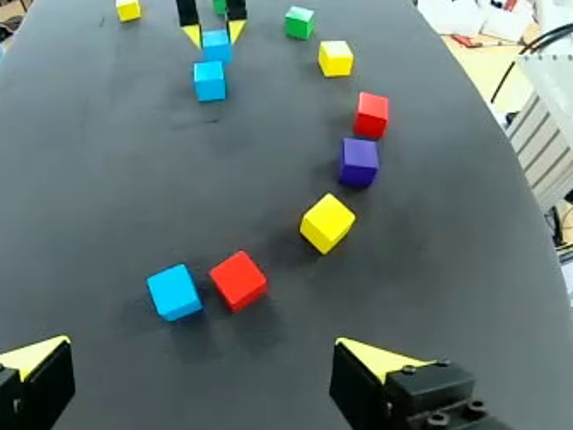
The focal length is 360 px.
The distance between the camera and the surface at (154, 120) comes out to 14 in.
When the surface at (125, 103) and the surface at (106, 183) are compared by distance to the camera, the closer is the surface at (106, 183).
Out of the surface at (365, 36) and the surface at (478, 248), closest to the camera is the surface at (478, 248).
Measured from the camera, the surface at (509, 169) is 14 in away.
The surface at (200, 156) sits 13 in from the camera.
